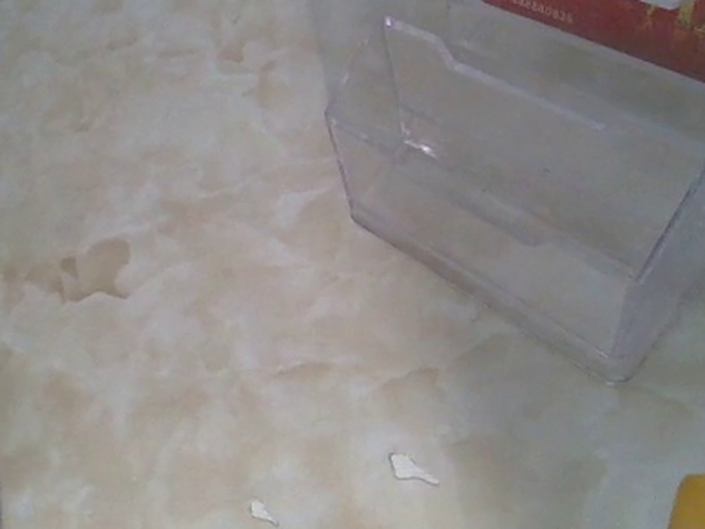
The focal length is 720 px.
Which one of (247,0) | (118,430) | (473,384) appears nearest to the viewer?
(473,384)

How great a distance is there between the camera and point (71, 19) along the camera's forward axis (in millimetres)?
363

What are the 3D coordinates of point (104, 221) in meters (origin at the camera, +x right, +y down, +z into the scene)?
(-0.108, -0.019, 0.305)

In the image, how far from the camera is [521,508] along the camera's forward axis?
7.86 inches

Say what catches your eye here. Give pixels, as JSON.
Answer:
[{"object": "clear plastic stand", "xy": [524, 163]}]

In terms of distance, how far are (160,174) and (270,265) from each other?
0.07m

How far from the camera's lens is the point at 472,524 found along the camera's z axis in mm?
204

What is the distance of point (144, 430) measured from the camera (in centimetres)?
26.2

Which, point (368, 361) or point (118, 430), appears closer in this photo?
point (368, 361)

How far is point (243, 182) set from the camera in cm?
27.8

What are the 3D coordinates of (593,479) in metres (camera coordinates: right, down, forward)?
(0.064, 0.057, 0.194)

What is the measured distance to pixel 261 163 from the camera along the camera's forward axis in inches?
10.90

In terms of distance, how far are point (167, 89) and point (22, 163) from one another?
89mm

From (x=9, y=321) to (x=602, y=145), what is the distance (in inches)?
10.00

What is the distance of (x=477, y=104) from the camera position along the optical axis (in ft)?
0.80

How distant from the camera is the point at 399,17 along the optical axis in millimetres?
271

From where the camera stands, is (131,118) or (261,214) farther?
(131,118)

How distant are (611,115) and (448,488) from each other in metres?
0.12
